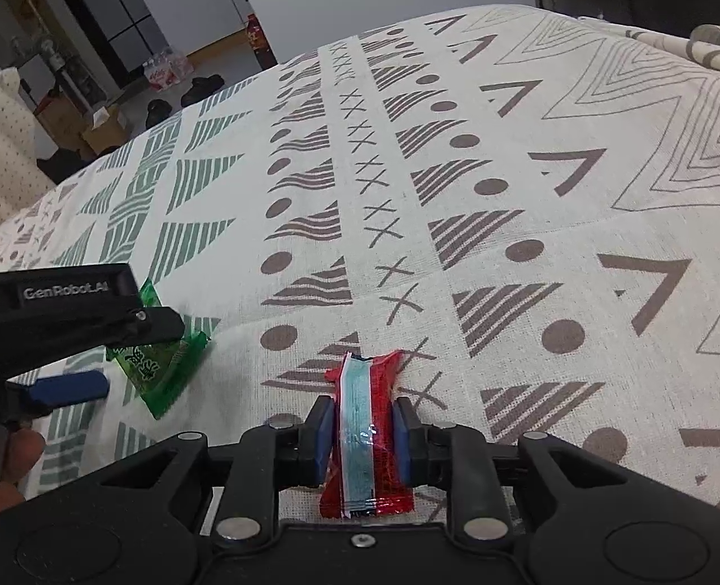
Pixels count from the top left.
(1) Tell me the distance from the viewpoint to the spot at (443, 46). Use centimetres. Tell me briefly.
Solution: It's roughly 31.9 cm from the lens.
(2) Please determine how far apart the spot at (235, 414) and the tablecloth seen at (521, 188) are. Use centimetres. Tell me briefly.
Solution: roughly 17.8 cm
(3) How much is the distance from the spot at (443, 46) to the spot at (70, 274) (centimetres)? Tell me briefly.
Solution: roughly 33.7 cm
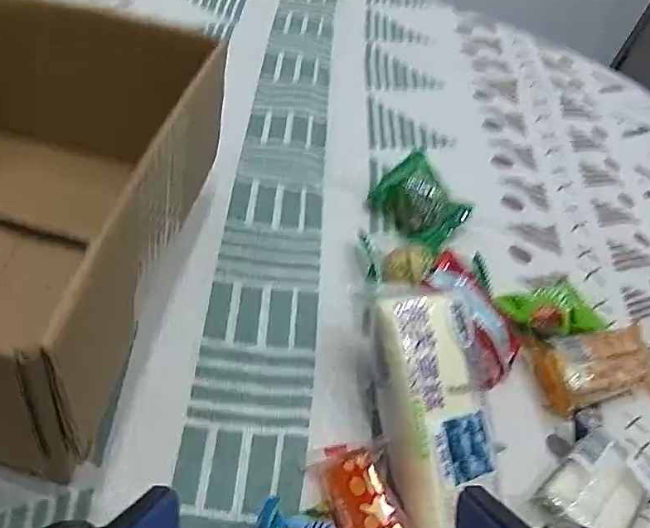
(4) Tell me the distance from the viewpoint to the orange snack pack seen at (375, 526). Use centimetres. Tell me briefly.
Solution: It's roughly 22.2 cm from the lens.
(5) Please determine how far apart the worktop seen at (262, 261) and the orange snack pack seen at (375, 526) are. Use centimetres. Tell me briefly.
Solution: roughly 15.6 cm
(6) How much is the distance from the spot at (66, 427) to the spot at (583, 351) (centimetres)? Tell me briefly.
Solution: roughly 26.6 cm
